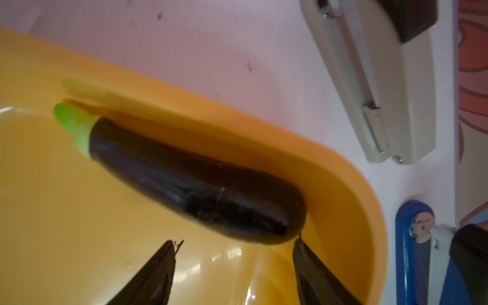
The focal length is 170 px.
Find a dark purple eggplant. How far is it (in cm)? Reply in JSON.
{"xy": [185, 179], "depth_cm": 9.2}
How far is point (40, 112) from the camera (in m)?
0.107
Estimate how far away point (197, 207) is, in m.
0.093
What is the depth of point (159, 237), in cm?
12.7
